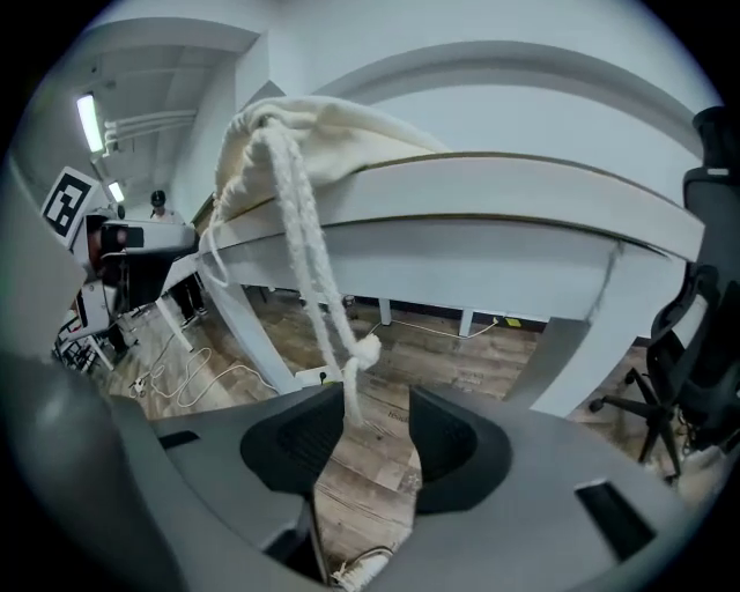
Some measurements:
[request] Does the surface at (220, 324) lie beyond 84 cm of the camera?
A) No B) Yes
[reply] B
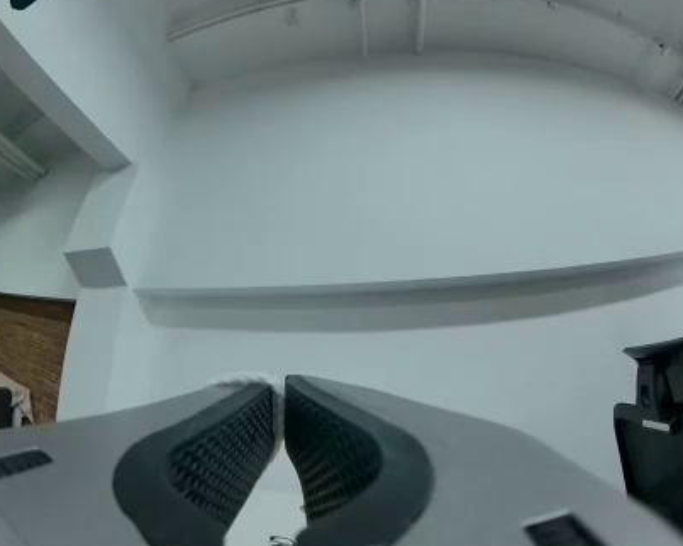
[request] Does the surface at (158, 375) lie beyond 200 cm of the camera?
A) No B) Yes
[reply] A
